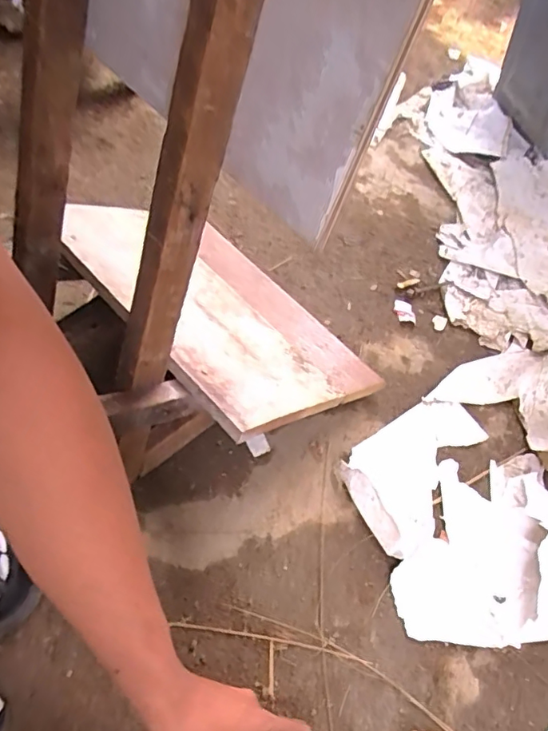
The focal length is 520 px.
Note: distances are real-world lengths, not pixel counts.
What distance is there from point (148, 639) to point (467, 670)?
29.7cm

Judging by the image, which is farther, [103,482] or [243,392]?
[243,392]

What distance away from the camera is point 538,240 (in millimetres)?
768

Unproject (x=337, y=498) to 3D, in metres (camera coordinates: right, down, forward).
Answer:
(0.069, 0.146, 0.544)

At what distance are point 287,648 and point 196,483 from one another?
19.6 centimetres

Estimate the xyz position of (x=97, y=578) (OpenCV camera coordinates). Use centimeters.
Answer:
(-10.4, 12.9, 31.4)

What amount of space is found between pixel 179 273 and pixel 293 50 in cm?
16.3

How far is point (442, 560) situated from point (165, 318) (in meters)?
0.342

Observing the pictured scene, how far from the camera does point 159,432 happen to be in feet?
1.824

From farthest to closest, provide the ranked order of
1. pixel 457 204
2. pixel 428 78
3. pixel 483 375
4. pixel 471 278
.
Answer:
1. pixel 428 78
2. pixel 457 204
3. pixel 471 278
4. pixel 483 375

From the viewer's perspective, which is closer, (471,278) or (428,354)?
(428,354)

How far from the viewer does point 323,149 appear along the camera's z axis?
0.326 metres

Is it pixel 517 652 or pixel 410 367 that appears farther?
pixel 410 367

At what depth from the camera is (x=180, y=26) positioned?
0.386 meters

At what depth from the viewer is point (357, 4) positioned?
29.5 centimetres

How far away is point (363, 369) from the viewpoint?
0.603 m

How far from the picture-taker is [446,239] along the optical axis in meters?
0.774

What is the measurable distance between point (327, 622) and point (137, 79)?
0.464 m

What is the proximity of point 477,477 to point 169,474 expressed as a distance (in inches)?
13.30

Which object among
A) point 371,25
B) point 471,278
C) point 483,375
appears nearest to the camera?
point 371,25

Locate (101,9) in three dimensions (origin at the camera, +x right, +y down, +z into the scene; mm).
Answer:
(-114, -241, 441)

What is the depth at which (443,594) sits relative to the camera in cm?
46.3

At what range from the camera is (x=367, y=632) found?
0.456m
